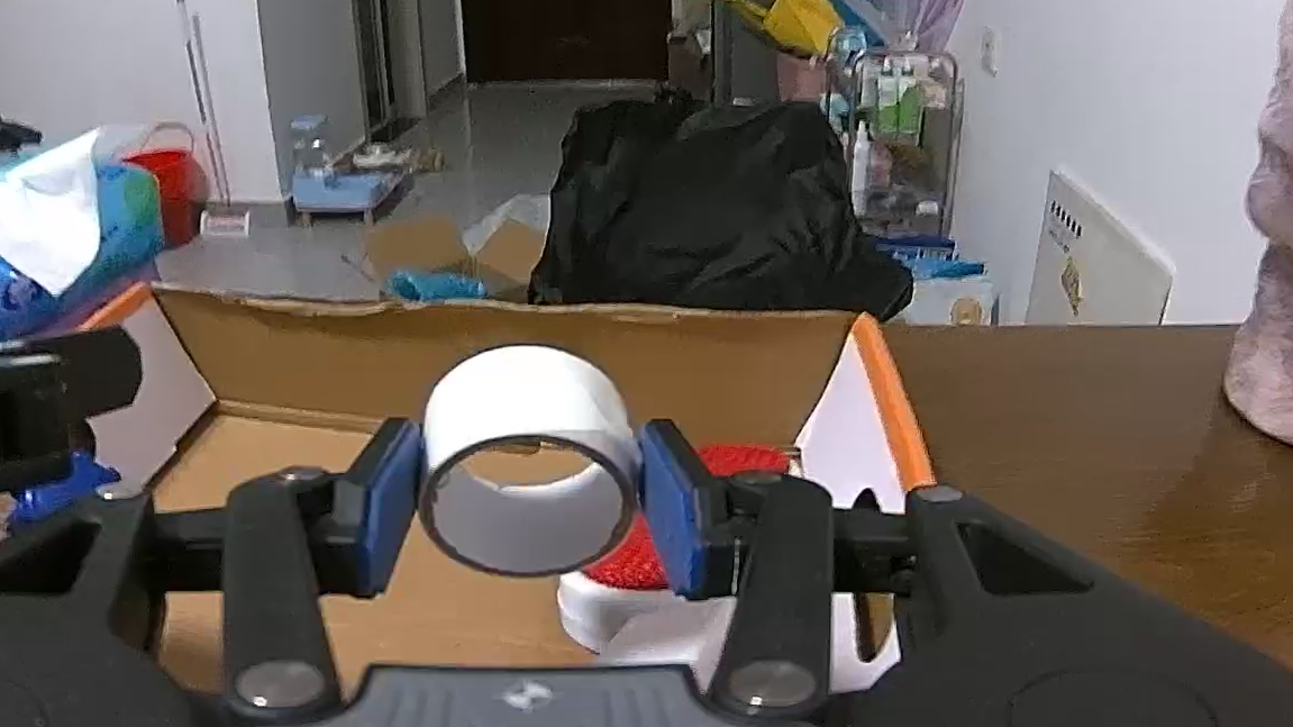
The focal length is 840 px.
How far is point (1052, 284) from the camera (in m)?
1.135
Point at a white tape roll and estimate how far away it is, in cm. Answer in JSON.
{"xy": [506, 396], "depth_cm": 14.1}
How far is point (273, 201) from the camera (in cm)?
270.6
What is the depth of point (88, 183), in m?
0.352
